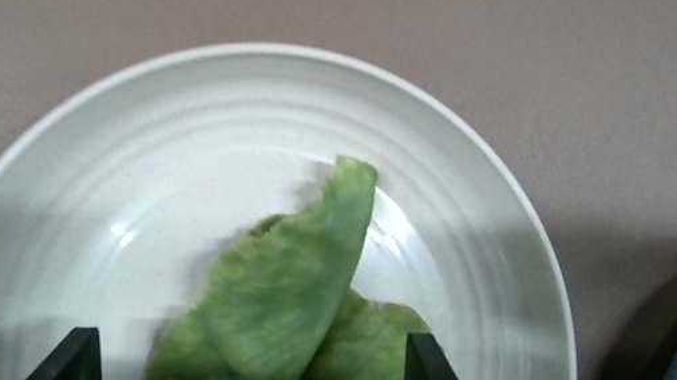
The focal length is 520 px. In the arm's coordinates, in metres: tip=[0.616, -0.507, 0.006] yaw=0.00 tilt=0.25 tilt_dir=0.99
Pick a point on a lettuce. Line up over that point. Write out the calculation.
Lettuce: pixel (288, 369)
Going straight down, the gripper lands at: (254, 357)
Gap right in the picture ≈ 0.010 m
Gap up in the picture ≈ -0.002 m
Picture right, in the arm's axes = (cos(yaw), sin(yaw)) = (cos(0.00), sin(0.00)) = (1.000, 0.000)
Picture up, in the arm's axes = (-sin(yaw), cos(yaw)) = (0.000, 1.000)
Move = gap right · picture right + gap up · picture up = 0.010 · (1.000, 0.000) + (-0.002) · (0.000, 1.000) = (0.010, -0.002) m
New position = tip + move = (0.616, -0.507) + (0.010, -0.002) = (0.626, -0.509) m
Distance to move = √(0.010² + (-0.002)²) = 0.010 m
Already lined up (within 0.02 m)? 0.010 < 0.02, so yes
